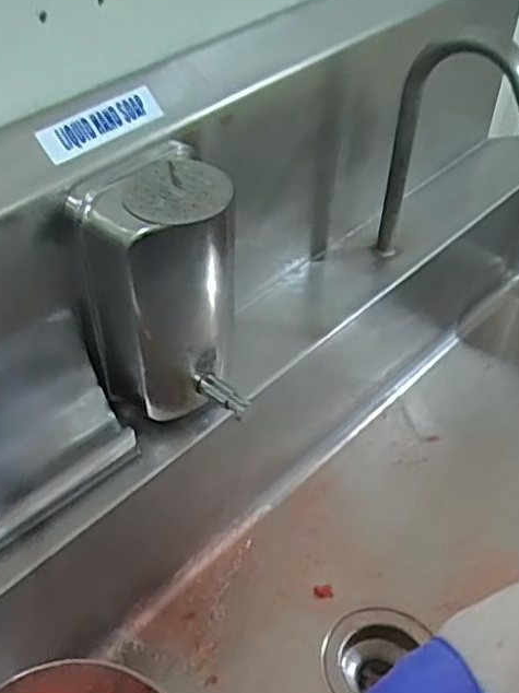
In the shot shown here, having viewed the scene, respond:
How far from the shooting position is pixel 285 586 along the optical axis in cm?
68.9

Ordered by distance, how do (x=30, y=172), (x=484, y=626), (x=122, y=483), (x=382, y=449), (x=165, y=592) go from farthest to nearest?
(x=382, y=449), (x=165, y=592), (x=122, y=483), (x=30, y=172), (x=484, y=626)

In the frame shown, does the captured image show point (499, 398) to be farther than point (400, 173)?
Yes

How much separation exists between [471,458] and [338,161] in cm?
37.2

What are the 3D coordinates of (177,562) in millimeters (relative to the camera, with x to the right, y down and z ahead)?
(-86, 228, 700)

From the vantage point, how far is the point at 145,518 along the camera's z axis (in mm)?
704

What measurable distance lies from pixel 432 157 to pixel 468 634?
87.4 centimetres

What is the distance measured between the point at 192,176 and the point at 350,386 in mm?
442

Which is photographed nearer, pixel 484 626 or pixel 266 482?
pixel 484 626

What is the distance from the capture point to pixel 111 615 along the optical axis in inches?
25.58

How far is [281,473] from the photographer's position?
0.79 metres

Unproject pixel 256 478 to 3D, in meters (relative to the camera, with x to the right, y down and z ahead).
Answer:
(-0.004, 0.151, 0.773)

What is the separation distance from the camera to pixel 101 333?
0.55 metres

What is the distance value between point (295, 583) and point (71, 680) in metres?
0.38

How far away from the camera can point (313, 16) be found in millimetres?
678

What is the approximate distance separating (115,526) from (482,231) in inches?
27.05

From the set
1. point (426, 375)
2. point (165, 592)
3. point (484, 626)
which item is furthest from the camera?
point (426, 375)

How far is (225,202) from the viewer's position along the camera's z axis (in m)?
0.48

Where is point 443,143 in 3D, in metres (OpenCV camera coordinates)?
(0.264, -0.290, 1.056)

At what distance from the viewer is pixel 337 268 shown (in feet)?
2.54

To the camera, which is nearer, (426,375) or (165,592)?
(165,592)

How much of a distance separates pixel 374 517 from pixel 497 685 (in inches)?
17.52

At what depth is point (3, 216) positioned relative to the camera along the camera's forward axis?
1.465 feet
